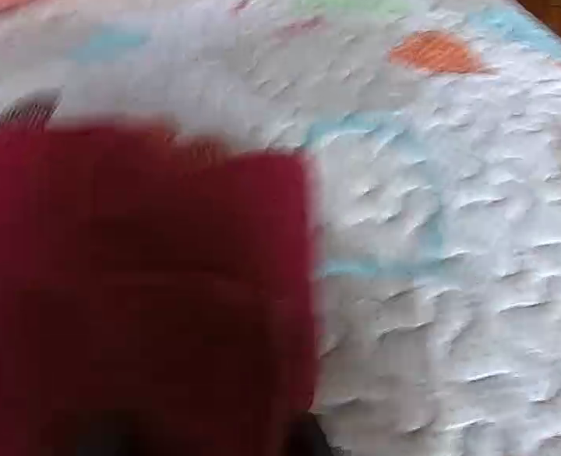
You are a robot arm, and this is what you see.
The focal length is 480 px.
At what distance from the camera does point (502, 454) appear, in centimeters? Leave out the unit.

12

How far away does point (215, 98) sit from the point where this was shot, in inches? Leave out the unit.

9

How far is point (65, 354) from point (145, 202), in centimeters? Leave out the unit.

7

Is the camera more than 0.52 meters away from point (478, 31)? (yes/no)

no

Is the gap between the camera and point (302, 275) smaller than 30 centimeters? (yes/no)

yes

